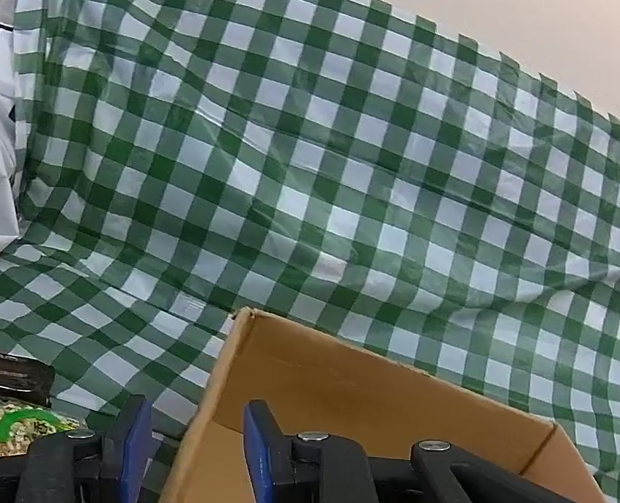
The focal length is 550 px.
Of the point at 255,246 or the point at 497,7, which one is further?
the point at 497,7

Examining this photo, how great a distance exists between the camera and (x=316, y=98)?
2.088 ft

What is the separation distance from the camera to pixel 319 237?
2.027ft

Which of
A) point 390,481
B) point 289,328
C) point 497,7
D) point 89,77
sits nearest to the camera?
point 390,481

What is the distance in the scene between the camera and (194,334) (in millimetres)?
565

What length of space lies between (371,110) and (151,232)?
0.979 ft

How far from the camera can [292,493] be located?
0.092 meters

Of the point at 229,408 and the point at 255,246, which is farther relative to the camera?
the point at 255,246

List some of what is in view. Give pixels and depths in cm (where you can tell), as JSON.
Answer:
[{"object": "cloth", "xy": [350, 200], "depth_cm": 63.6}, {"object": "cardboard box", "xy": [358, 384], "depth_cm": 39.3}, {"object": "round packet", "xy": [20, 425]}]

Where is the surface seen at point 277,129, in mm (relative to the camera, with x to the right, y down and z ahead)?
(-35, -143, 631)

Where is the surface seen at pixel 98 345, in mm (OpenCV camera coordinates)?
(-189, 85, 463)

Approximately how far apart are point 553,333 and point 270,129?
434 mm

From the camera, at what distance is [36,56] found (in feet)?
1.772

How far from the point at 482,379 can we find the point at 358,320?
16.7cm

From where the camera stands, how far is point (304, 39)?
636 mm

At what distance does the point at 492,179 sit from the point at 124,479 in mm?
628

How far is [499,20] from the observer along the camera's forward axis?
751 mm

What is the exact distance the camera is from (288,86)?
24.94 inches
